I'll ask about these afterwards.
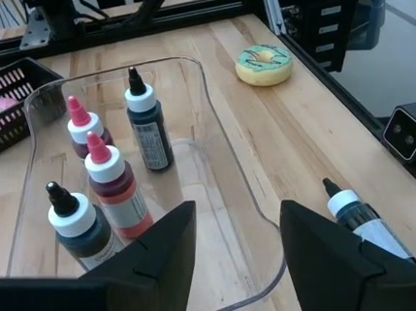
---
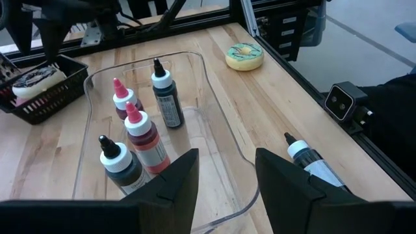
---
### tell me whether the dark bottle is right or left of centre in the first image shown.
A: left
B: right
B: right

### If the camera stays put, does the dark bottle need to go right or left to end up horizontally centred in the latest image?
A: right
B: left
B: left

